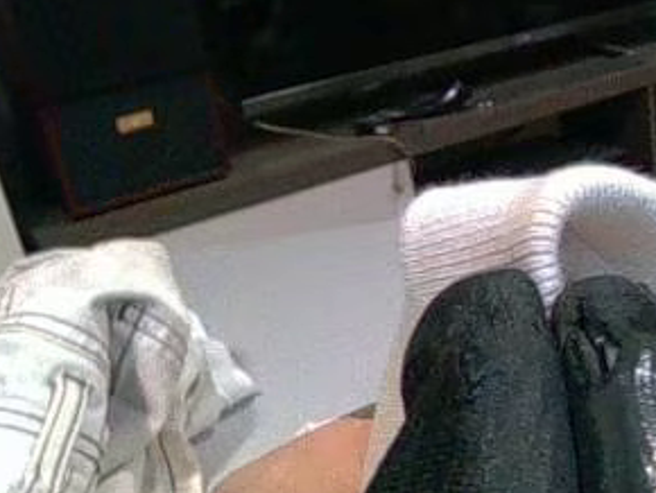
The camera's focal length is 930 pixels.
1. I'd like the distance from the camera to the surface at [3, 367].
Approx. 354 mm.
2. I'd like the distance from the camera to the surface at [415, 265].
Approx. 110 mm.
3. I'd like the distance from the camera to the surface at [21, 466].
Approx. 328 mm.
